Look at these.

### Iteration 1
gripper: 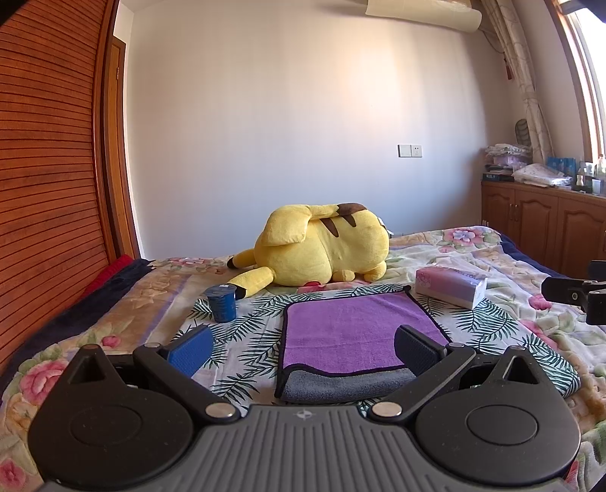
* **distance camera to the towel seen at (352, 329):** 48.3 cm.
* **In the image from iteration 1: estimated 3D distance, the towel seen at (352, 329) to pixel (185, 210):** 154.9 cm.
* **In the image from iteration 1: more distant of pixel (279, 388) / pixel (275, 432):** Pixel (279, 388).

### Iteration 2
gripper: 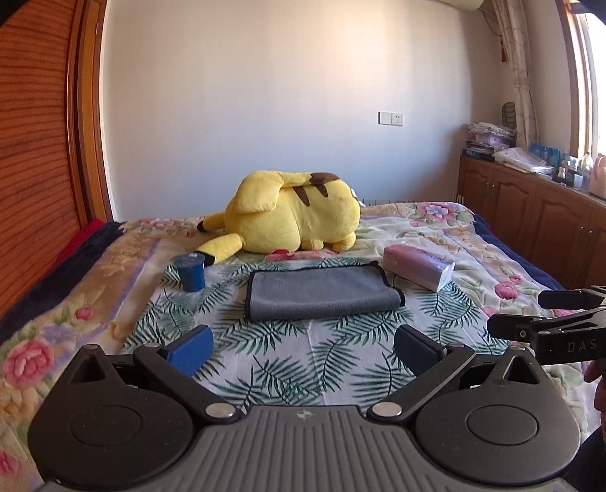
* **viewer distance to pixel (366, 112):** 152.3 cm.
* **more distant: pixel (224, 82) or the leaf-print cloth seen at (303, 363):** Pixel (224, 82).
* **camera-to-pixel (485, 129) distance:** 136.9 cm.
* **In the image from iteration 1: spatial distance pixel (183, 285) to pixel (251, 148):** 112.9 cm.
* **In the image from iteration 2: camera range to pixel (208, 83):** 134.3 cm.
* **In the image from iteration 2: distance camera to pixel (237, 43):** 124.8 cm.
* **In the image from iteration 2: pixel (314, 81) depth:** 141.5 cm.
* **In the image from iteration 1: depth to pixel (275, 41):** 137.5 cm.
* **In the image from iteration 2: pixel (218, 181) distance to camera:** 163.1 cm.
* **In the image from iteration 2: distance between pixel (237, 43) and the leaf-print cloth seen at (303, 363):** 171.3 cm.
